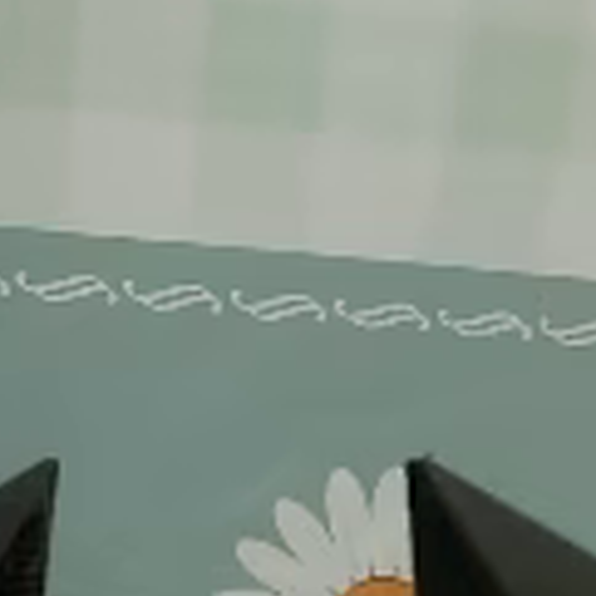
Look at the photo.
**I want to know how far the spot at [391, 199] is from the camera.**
I'd say 38.5 cm.

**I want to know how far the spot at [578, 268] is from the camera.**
I'd say 40.0 cm.

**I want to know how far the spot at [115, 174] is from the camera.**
I'd say 37.3 cm.

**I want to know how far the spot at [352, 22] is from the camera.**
I'd say 36.7 cm.

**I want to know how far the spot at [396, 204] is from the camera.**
I'd say 38.6 cm.

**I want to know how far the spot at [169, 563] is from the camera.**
I'd say 40.9 cm.

